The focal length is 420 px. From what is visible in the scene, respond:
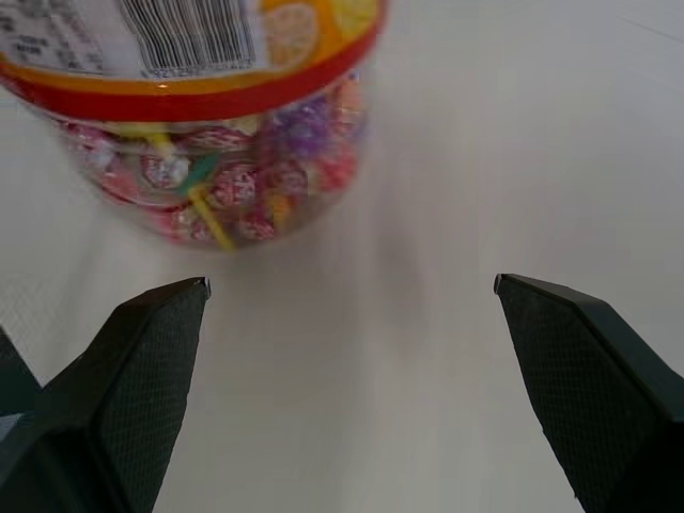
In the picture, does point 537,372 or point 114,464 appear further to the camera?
point 537,372

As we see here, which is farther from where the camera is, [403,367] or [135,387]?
[403,367]

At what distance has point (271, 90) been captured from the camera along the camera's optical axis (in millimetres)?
117

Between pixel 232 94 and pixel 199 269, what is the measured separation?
0.098 metres

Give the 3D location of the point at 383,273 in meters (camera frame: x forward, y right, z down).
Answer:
(0.193, 0.023, 0.008)

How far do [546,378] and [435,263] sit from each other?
0.385 ft

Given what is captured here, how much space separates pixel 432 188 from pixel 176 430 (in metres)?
0.171

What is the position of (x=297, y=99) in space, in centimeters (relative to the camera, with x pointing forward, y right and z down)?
(12.8, -1.0, -4.7)

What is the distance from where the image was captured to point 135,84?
0.107 m

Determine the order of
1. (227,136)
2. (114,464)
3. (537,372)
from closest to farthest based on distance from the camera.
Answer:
(114,464), (537,372), (227,136)

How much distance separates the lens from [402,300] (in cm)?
18.6

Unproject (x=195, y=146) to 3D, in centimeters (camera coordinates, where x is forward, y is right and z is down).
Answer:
(14.5, -4.7, -3.8)

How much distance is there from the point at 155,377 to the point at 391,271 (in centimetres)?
13.6

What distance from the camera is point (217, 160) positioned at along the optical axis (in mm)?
155

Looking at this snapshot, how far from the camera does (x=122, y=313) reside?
2.89 inches

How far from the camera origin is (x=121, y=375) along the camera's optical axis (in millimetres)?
61

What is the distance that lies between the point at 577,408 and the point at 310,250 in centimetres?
14.1

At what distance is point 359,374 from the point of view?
16.9 centimetres

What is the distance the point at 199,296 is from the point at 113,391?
0.037 m

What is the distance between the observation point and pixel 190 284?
0.092 metres

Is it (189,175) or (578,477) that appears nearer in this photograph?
(578,477)

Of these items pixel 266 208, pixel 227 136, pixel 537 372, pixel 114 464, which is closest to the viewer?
pixel 114 464

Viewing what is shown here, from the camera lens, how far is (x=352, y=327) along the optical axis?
0.180 metres
